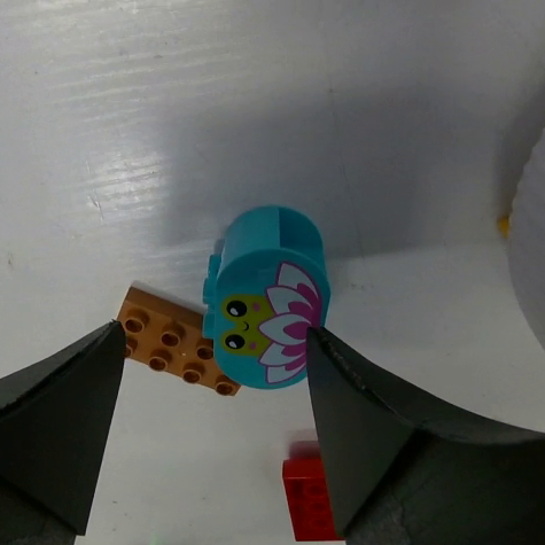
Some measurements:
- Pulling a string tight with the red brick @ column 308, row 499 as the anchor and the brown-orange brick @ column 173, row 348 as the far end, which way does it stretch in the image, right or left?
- Left
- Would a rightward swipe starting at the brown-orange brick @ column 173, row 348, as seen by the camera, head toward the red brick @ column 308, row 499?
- Yes
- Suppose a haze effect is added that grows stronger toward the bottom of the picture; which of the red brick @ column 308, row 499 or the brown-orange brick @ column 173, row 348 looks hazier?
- The red brick
